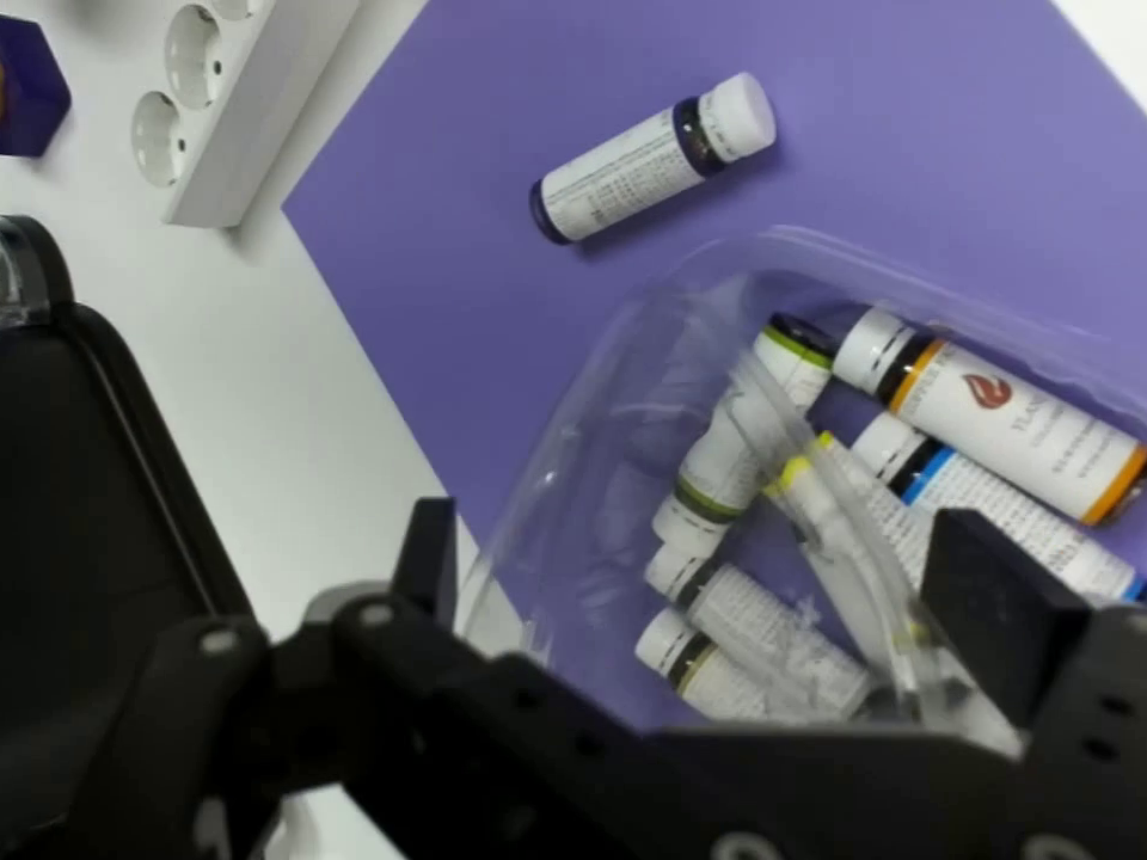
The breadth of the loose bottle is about 25 mm.
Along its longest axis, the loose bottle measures 82 mm.
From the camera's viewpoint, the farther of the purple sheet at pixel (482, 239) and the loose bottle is the purple sheet.
